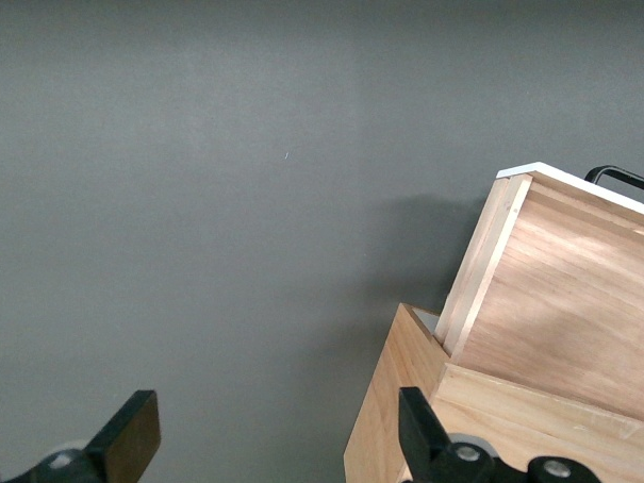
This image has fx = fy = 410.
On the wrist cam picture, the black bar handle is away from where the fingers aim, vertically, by 5.1 in up.
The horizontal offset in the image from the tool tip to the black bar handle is 12.6 in right.
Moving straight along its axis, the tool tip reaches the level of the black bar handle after 10.4 in.
